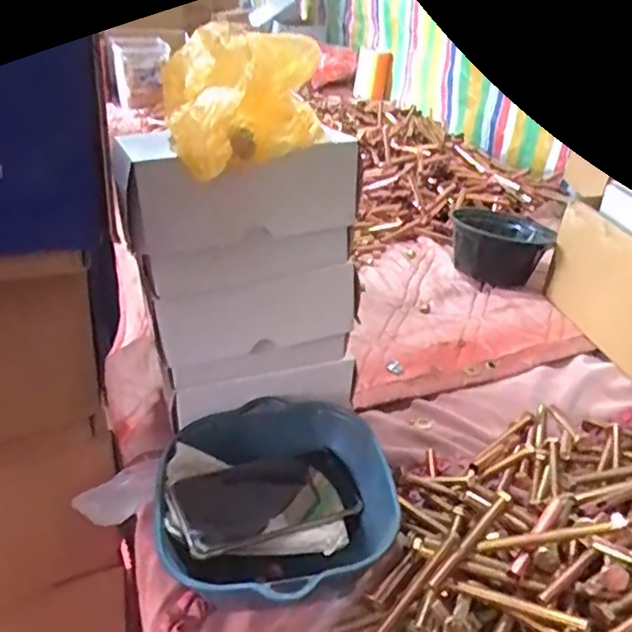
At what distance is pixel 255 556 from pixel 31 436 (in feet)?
0.662

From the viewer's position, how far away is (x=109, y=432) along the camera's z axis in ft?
1.709

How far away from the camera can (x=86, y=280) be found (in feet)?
1.365

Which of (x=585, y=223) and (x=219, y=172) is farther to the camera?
(x=585, y=223)

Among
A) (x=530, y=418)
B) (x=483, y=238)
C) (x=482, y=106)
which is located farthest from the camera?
(x=482, y=106)

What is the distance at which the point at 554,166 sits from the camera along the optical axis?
1.325 m

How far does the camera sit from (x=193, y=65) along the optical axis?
465 mm

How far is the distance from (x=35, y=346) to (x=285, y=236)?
0.691 ft

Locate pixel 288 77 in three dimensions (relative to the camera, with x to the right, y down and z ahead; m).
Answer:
(-0.021, -0.178, 0.449)

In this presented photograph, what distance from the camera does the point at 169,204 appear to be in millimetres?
427

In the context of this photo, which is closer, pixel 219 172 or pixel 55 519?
pixel 219 172

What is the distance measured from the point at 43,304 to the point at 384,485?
0.970 ft

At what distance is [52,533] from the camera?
0.536 meters

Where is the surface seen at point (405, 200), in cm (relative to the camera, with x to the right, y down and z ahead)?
(16.1, -20.8, 107.7)

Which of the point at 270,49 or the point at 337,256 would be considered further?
the point at 337,256

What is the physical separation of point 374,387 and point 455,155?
2.104ft

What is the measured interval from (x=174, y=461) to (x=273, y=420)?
0.102 m

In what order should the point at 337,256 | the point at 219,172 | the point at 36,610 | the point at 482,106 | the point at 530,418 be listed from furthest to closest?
the point at 482,106 > the point at 530,418 > the point at 36,610 > the point at 337,256 > the point at 219,172

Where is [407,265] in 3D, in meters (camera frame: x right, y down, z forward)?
(0.145, -0.080, 0.952)

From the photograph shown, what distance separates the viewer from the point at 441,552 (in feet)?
1.476

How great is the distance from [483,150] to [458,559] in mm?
1237

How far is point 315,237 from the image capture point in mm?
504

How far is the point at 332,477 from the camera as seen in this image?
0.595 metres
